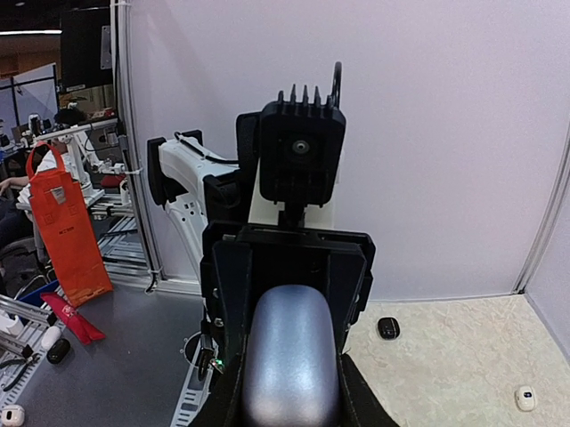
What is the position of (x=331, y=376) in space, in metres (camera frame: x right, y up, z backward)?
(0.012, -0.042, -0.070)

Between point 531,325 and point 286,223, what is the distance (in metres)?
0.746

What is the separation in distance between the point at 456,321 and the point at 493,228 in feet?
0.805

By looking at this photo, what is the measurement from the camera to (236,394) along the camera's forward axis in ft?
0.228

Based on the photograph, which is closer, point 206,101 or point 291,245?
point 291,245

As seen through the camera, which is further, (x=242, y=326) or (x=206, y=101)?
(x=206, y=101)

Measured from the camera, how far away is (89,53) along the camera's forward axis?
0.562 meters

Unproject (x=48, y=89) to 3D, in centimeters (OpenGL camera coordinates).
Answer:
(-319.3, 165.3, -297.3)

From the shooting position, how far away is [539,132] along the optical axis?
20.21 inches

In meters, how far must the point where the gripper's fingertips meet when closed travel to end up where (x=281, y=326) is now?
0.024

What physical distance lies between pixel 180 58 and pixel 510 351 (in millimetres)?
919

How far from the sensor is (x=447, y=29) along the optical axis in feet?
1.468

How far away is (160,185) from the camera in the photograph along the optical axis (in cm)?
46.1

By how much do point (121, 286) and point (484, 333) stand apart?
89.3 centimetres

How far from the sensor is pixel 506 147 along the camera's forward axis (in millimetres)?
538

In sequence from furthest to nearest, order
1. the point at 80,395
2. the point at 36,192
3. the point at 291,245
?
1. the point at 36,192
2. the point at 80,395
3. the point at 291,245

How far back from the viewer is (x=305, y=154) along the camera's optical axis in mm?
131

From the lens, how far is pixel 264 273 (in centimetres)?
16.4

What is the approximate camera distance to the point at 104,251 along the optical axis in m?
0.833

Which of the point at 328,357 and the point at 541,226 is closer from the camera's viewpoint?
the point at 328,357

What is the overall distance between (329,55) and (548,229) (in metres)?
0.709

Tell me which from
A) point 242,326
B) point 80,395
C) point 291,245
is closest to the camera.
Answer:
point 242,326

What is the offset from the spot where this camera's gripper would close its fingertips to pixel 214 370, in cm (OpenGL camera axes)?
(-13.3, -23.8, -40.2)

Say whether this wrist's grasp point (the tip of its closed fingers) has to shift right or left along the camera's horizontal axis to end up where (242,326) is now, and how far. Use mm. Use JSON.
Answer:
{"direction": "left", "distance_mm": 20}

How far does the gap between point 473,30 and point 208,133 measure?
56.7 cm

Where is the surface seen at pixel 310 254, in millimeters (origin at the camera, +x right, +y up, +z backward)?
(13, -23, -161)

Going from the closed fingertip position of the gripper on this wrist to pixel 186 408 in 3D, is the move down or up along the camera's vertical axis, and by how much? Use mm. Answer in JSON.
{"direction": "down", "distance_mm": 281}
